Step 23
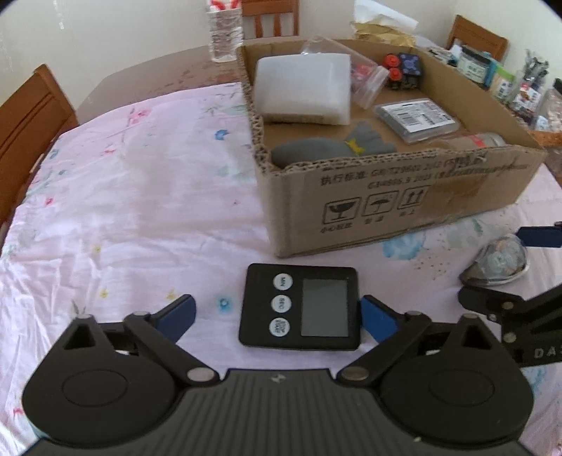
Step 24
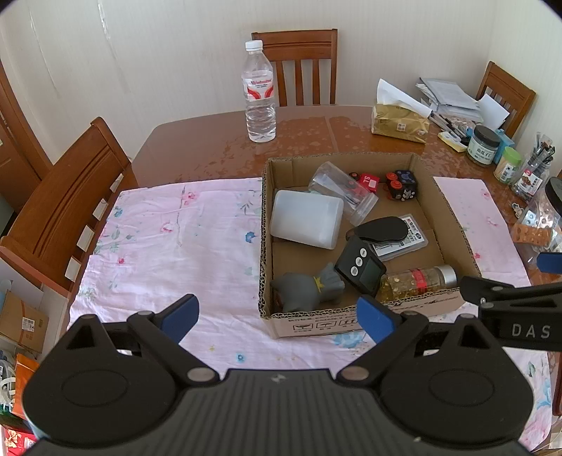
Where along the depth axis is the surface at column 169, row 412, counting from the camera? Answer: around 44 mm
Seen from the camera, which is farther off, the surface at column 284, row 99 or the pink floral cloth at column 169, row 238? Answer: the surface at column 284, row 99
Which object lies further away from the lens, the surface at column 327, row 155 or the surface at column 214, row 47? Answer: the surface at column 214, row 47
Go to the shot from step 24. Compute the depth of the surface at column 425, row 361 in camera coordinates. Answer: around 59 mm
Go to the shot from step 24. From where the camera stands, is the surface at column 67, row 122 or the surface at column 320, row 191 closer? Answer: the surface at column 320, row 191
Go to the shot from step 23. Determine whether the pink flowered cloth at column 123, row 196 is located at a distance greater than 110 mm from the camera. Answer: yes
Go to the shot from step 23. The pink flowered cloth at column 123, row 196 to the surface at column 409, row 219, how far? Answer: around 233 mm
